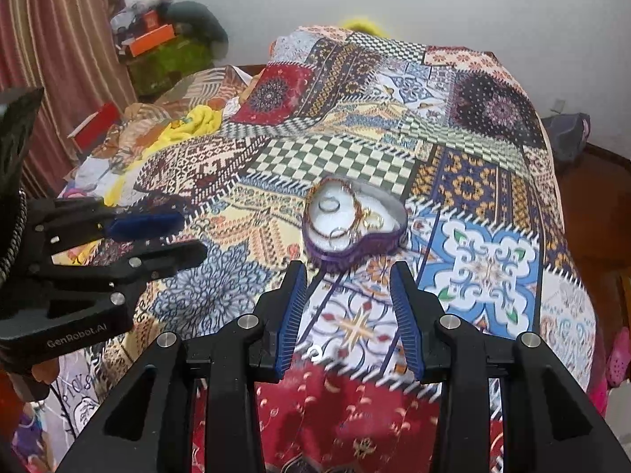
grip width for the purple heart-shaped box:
9.6 centimetres
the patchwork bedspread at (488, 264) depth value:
24.6 centimetres
